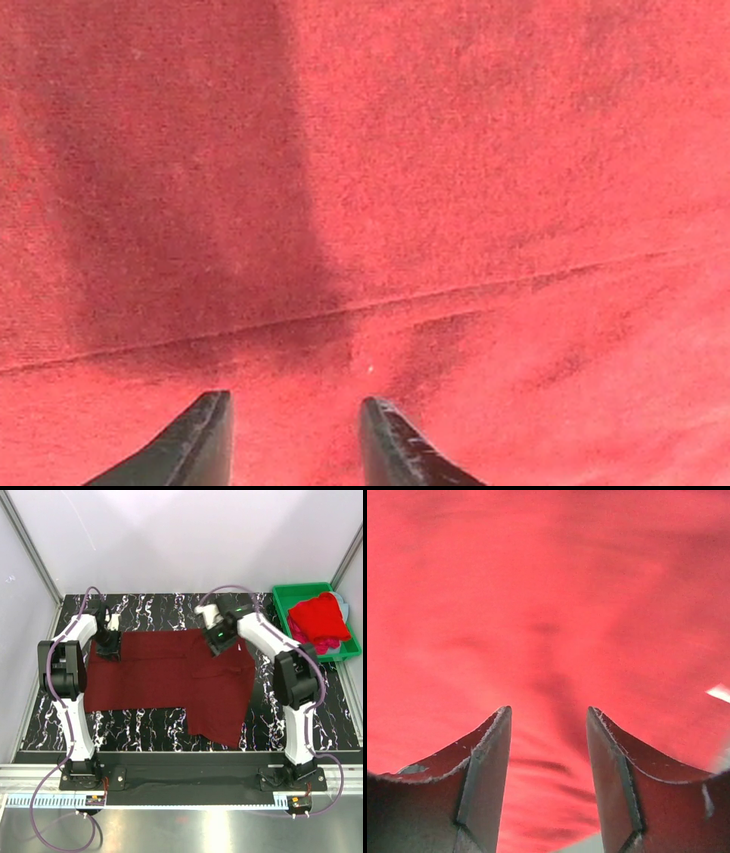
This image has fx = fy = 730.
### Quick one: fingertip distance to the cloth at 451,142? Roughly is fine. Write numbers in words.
six centimetres

